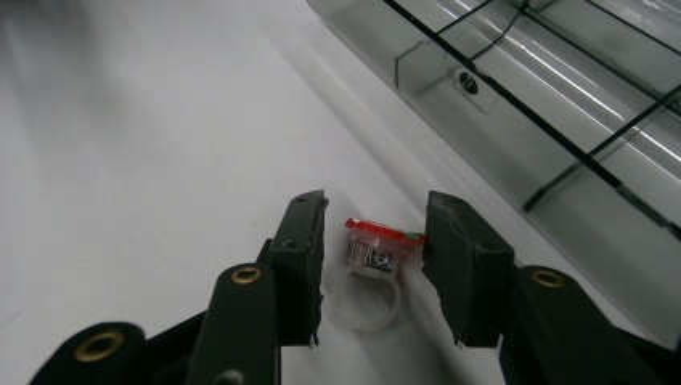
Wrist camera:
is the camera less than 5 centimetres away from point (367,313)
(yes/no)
no
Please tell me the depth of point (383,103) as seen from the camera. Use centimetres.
13.7 centimetres
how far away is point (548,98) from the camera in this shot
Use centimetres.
12.7 centimetres
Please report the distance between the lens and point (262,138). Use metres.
0.139 metres
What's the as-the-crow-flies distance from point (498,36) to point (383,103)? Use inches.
2.2 inches
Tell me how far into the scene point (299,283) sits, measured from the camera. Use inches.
2.7 inches
